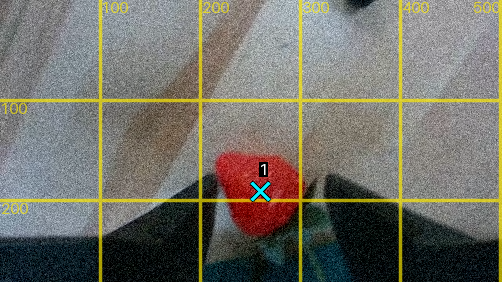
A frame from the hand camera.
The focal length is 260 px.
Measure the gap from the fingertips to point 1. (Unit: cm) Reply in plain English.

That's about 2.0 cm.

